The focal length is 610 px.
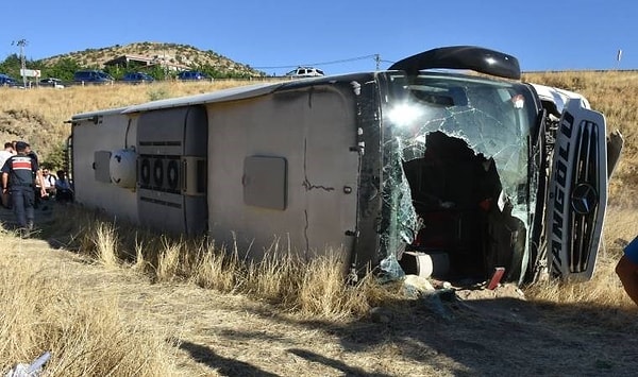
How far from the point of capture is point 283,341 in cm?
484

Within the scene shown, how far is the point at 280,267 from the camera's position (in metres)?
6.37

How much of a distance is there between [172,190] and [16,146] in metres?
4.03

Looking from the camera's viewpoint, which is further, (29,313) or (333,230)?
(333,230)

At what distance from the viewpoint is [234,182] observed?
7586 mm

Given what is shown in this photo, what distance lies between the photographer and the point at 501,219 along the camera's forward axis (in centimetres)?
654

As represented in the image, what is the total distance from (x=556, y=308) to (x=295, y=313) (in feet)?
8.46

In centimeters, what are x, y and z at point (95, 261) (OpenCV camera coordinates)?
(-291, 95, 794)

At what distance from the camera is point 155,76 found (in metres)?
64.0

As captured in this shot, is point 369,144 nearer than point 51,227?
Yes

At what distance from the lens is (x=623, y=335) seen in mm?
5234

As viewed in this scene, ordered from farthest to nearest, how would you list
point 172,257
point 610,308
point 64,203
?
point 64,203 → point 172,257 → point 610,308

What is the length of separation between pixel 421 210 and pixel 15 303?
4.31 meters

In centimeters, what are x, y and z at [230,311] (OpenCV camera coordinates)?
(-82, 114, 567)

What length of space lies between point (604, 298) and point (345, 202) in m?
2.78

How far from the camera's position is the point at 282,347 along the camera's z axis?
15.4ft

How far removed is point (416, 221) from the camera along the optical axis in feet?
19.9

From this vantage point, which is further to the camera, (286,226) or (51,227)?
(51,227)

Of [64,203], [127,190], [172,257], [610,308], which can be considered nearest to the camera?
[610,308]

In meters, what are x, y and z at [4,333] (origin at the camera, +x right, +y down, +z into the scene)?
(-1.91, 0.88, 3.71)

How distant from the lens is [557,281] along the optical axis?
6355 millimetres

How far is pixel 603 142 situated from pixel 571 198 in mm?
623

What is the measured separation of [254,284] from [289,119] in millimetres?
1796
